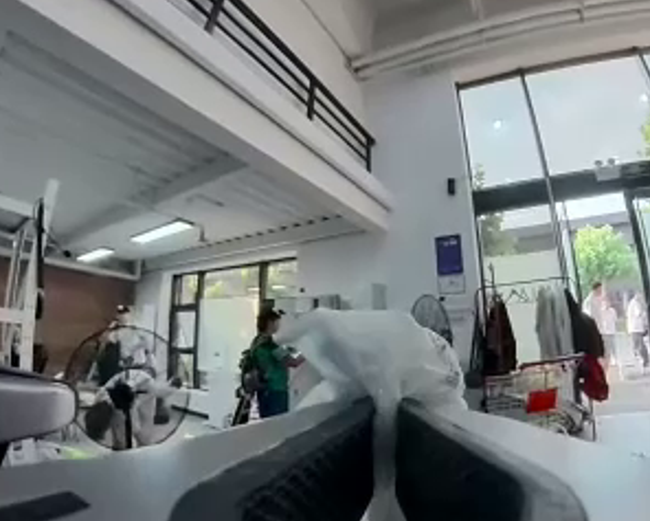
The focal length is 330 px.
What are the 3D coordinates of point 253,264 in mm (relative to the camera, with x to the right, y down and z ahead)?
(-1251, 80, 5877)

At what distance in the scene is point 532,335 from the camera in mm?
3149

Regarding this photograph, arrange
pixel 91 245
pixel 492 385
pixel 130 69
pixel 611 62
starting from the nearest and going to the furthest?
pixel 130 69, pixel 492 385, pixel 611 62, pixel 91 245

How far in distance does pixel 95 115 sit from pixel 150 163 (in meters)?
0.82

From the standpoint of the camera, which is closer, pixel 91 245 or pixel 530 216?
pixel 530 216

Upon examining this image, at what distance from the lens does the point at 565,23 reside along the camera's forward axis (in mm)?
3021

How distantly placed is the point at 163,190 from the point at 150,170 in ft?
1.01

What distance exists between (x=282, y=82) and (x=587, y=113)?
379.2cm

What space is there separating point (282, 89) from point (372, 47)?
8.385ft

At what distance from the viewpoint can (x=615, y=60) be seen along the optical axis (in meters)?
3.02

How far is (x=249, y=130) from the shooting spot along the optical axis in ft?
7.71

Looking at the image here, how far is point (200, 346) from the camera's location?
6265mm

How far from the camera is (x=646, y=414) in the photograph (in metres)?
2.35

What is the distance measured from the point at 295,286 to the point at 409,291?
1777 mm

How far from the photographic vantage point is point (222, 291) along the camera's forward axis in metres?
6.20

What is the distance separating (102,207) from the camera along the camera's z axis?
4.25 m

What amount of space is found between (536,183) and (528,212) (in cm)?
38.7

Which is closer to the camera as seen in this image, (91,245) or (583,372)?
(583,372)

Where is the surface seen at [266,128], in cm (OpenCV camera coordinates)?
(-47.2, -101.1, 249.3)

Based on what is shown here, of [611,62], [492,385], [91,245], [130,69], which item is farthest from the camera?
[91,245]

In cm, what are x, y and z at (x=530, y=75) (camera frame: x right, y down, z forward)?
(281.6, -264.2, 371.1)

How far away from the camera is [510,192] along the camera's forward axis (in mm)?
3627

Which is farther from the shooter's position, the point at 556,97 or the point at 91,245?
the point at 91,245
